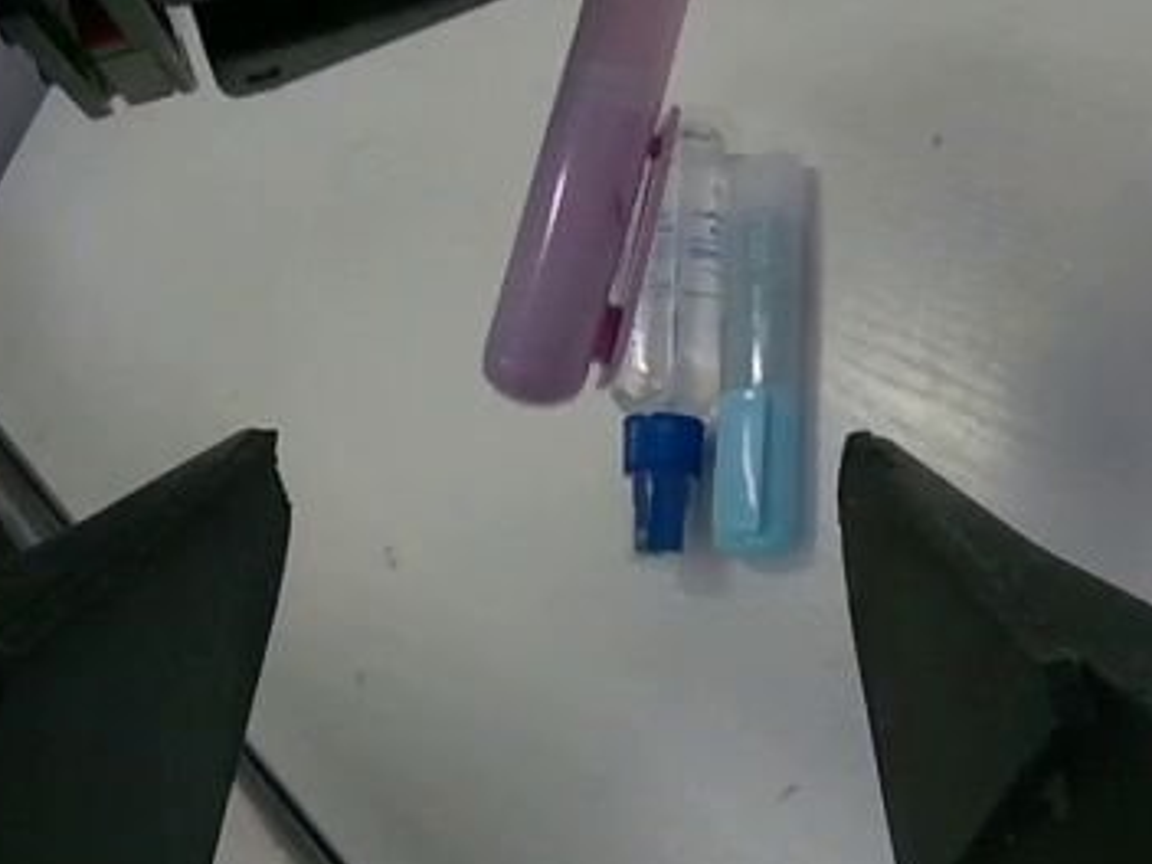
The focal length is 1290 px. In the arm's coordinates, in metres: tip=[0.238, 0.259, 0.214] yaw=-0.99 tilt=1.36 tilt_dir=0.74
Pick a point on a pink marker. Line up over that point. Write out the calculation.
Pink marker: pixel (561, 319)
Going straight down, the gripper lands at: (1093, 679)
Error right in the image ≈ -0.003 m
Error up in the image ≈ 0.021 m
Image right, in the arm's axes = (cos(yaw), sin(yaw)) = (cos(-0.99), sin(-0.99)) = (0.549, -0.836)
Image up, in the arm's axes = (-sin(yaw), cos(yaw)) = (0.836, 0.549)
Move = error right * image right + error up * image up = -0.003 * (0.549, -0.836) + 0.021 * (0.836, 0.549) = (0.016, 0.014) m
Target = tip + move = (0.238, 0.259) + (0.016, 0.014) = (0.254, 0.273) m
Length of the move = sqrt(0.016^2 + 0.014^2) = 0.021 m
Lined up to begin with (within 0.02 m)? 0.021 >= 0.02, so no
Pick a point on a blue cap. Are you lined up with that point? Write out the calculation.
Blue cap: pixel (662, 443)
Going straight down, the gripper lands at: (1093, 679)
Error right in the image ≈ -0.099 m
Error up in the image ≈ 0.068 m
Image right, in the arm's axes = (cos(yaw), sin(yaw)) = (cos(-0.99), sin(-0.99)) = (0.549, -0.836)
Image up, in the arm's axes = (-sin(yaw), cos(yaw)) = (0.836, 0.549)
Move = error right * image right + error up * image up = -0.099 * (0.549, -0.836) + 0.068 * (0.836, 0.549) = (0.002, 0.120) m
Target = tip + move = (0.238, 0.259) + (0.002, 0.120) = (0.240, 0.379) m
Length of the move = sqrt(0.002^2 + 0.120^2) = 0.120 m
Lined up (within 0.02 m)? 0.120 >= 0.02, so no
